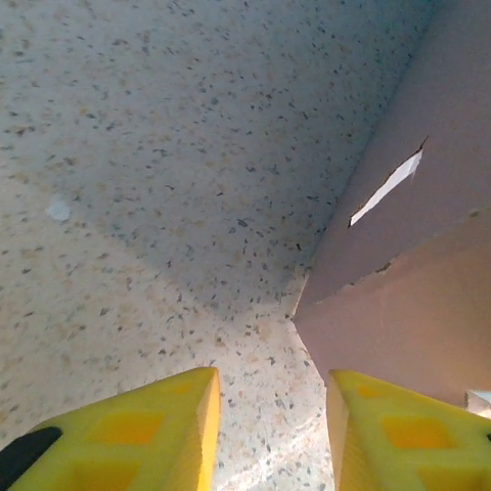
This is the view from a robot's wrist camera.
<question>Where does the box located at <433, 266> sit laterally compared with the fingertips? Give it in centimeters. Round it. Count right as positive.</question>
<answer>+3</answer>
